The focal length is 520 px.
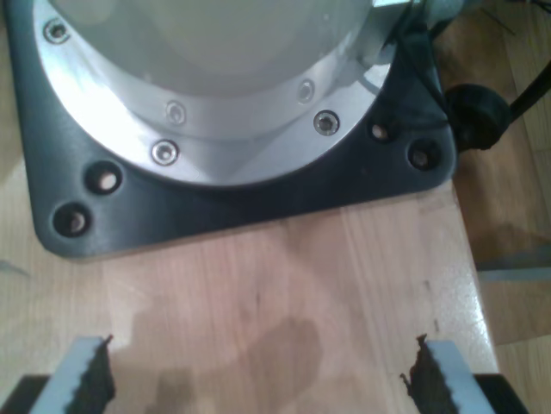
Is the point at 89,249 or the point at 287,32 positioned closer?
the point at 287,32

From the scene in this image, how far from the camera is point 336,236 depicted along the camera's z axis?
18.6 centimetres

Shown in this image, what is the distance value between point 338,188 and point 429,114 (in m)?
0.043

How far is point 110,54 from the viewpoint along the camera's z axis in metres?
0.127

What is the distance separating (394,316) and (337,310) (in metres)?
0.020

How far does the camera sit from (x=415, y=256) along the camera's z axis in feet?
0.613

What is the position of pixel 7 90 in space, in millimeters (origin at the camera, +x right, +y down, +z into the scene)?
(-94, -42, 185)

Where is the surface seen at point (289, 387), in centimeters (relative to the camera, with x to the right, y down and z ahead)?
(0.4, 6.0, 17.8)

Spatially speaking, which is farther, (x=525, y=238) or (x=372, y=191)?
(x=525, y=238)

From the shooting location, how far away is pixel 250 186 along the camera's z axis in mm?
178

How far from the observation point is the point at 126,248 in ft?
0.581

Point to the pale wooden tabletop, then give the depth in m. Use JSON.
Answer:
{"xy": [284, 294], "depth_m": 0.182}

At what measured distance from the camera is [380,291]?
18.5cm

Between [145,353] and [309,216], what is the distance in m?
0.072

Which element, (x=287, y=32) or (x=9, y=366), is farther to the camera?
(x=9, y=366)

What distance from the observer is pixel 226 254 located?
183mm

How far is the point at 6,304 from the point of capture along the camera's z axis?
0.577ft

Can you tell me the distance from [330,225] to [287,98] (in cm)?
5.2
